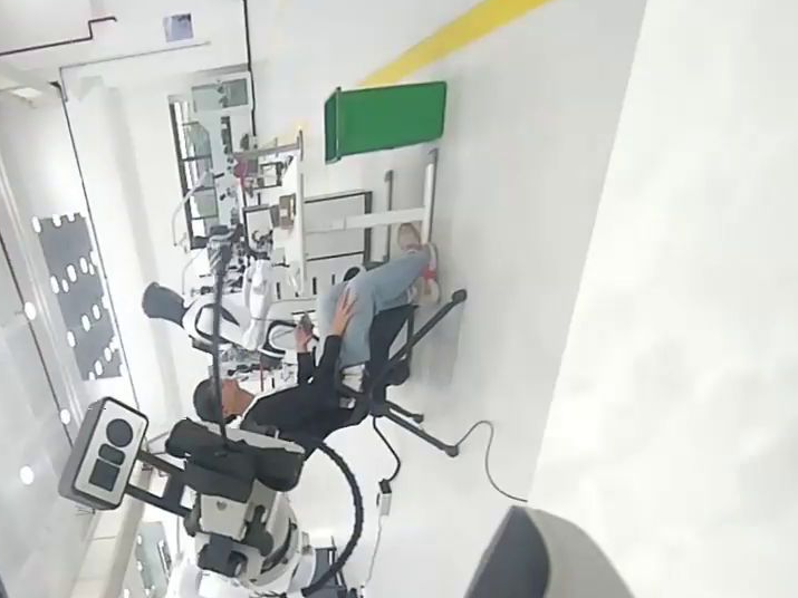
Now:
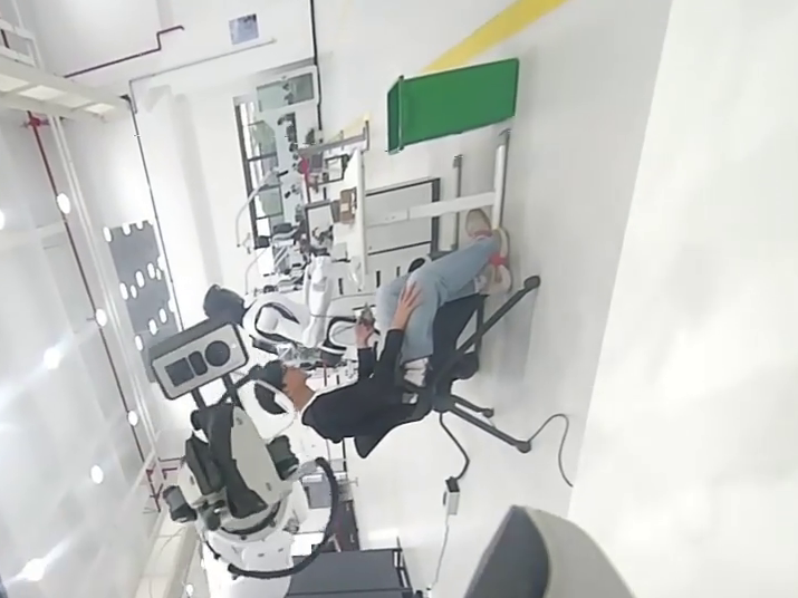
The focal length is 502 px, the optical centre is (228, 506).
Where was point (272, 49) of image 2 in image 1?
[207, 51]
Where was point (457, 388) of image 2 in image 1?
[390, 394]
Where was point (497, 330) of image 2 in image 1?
[427, 340]
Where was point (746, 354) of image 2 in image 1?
[716, 372]
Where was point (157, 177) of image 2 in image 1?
[89, 170]
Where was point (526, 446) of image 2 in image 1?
[453, 451]
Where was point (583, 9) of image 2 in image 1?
[505, 40]
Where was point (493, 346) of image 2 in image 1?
[423, 355]
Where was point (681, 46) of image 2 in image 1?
[652, 66]
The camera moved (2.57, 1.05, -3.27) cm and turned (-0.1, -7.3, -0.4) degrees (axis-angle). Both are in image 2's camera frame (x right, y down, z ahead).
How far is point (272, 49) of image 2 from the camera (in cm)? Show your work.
Match in image 1: (207, 51)
Lens distortion: small
With the camera's turn undone = (207, 51) rotated by (0.1, 7.3, 0.4) degrees = (274, 48)
Disparity in x = 274 - 272 = 2 px, too small to triangulate
Depth by eye: about 536.7 cm
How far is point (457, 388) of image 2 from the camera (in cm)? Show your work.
Match in image 1: (390, 394)
Lens distortion: small
With the camera's turn undone = (390, 394) rotated by (0.1, 7.3, 0.4) degrees = (465, 389)
Disparity in x = 465 - 457 = 8 px, too small to triangulate
Depth by eye: about 295.8 cm
